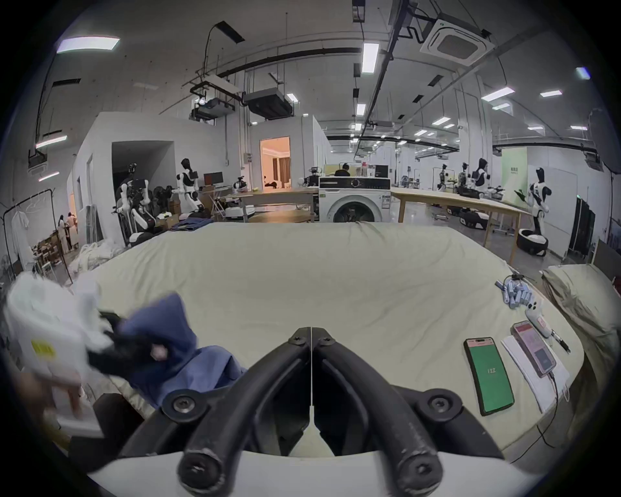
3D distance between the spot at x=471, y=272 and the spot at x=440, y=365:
0.4 m
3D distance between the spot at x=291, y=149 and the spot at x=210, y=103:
3.2 m
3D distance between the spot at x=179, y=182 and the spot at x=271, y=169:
4.0 m
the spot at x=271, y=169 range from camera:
6.4 m
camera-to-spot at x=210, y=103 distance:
3.7 m
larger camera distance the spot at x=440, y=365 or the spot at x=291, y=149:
The spot at x=291, y=149
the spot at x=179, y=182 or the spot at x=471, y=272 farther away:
The spot at x=179, y=182
